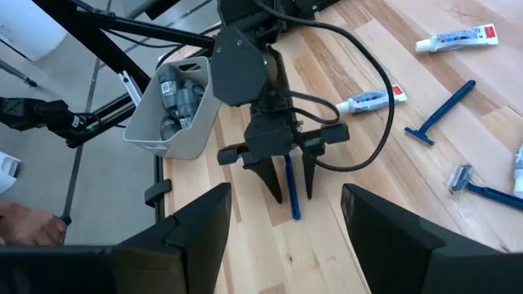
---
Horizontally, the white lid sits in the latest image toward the right.
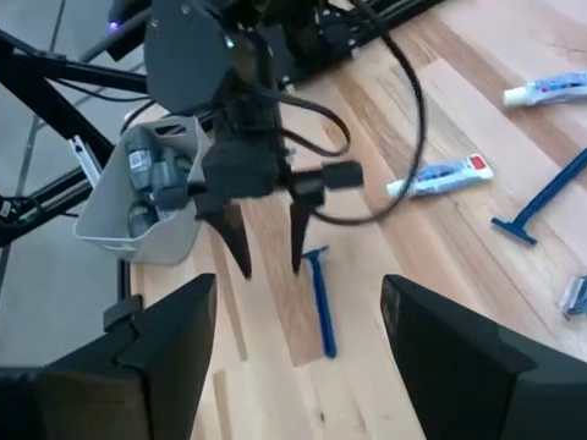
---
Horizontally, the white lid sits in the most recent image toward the right.
